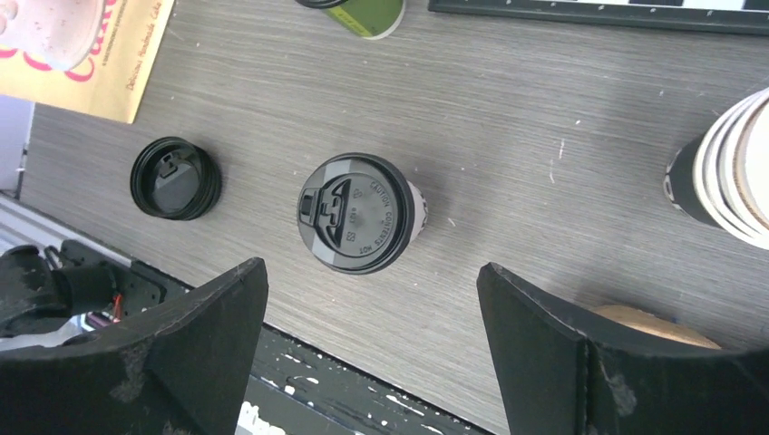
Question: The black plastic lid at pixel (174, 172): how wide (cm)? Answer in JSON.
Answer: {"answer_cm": 10.1}

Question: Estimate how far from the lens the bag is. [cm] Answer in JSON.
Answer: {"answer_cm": 46.0}

